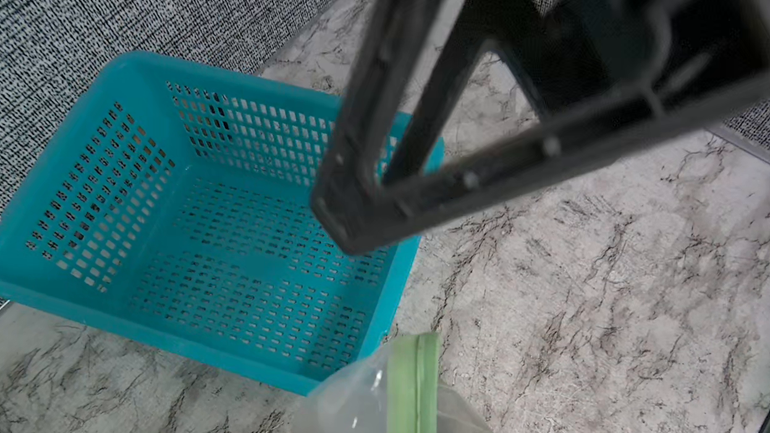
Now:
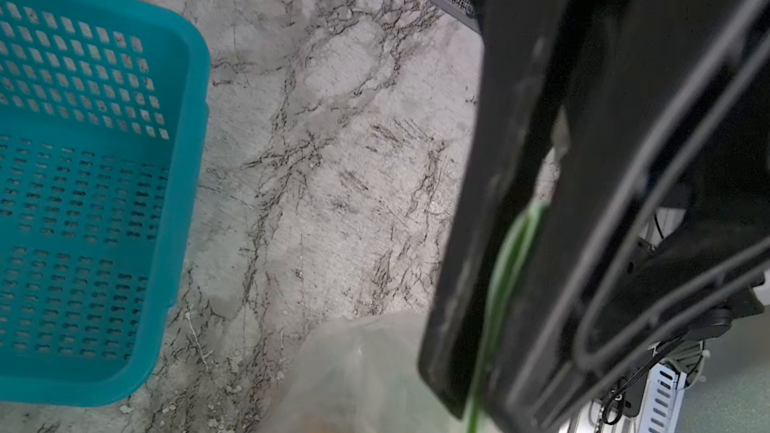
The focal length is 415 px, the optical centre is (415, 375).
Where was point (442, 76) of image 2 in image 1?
[639, 158]
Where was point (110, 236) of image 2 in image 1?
[342, 278]
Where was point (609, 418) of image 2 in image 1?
out of view
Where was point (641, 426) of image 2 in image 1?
out of view
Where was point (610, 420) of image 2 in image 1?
out of view
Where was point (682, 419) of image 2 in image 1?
out of view
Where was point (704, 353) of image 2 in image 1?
out of view
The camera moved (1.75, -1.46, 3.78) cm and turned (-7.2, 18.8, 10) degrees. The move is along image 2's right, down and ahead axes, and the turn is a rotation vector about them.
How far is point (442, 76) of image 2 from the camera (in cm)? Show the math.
In image 1: (639, 158)
Lens distortion: small, but non-square pixels can throw off triangulation
Depth ≈ 46.0 cm
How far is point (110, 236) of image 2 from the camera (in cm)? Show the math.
In image 1: (342, 278)
Lens distortion: small, but non-square pixels can throw off triangulation
Depth ≈ 33.8 cm
